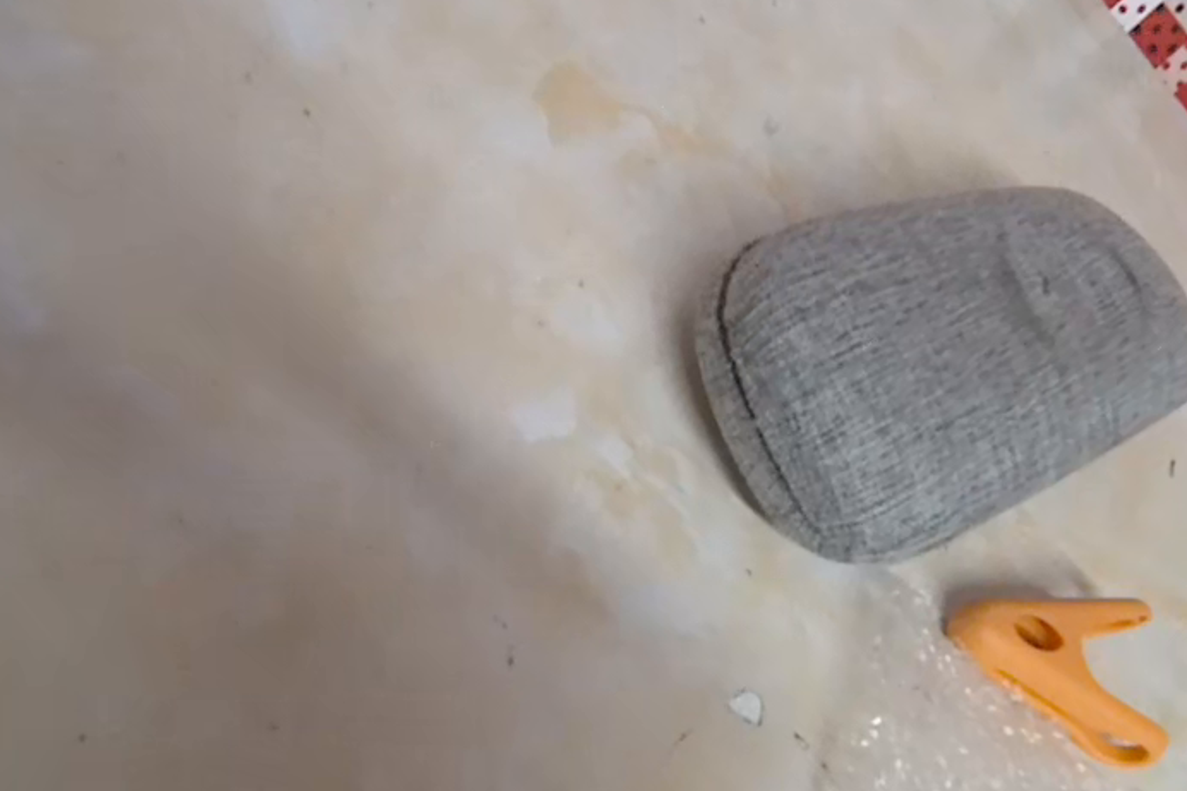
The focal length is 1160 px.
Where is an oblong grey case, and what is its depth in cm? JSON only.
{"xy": [939, 352], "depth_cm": 20.3}
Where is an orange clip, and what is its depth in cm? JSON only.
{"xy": [1019, 639], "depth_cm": 23.9}
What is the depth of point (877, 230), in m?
0.21
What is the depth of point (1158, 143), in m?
0.40
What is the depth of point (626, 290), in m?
0.21
